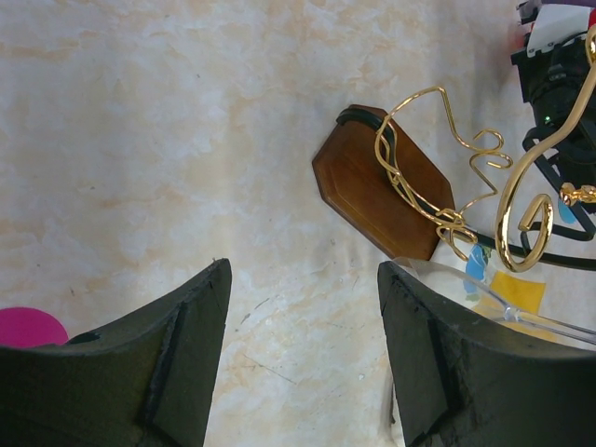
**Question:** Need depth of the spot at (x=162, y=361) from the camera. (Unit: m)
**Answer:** About 0.080 m

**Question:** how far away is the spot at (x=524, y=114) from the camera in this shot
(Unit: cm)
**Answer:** About 58.6 cm

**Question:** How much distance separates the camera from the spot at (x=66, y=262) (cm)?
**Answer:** About 30.7 cm

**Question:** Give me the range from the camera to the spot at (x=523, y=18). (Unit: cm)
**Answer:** About 41.5 cm

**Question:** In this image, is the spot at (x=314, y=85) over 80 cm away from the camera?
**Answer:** No

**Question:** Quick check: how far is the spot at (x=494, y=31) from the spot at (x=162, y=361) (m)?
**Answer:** About 0.652 m

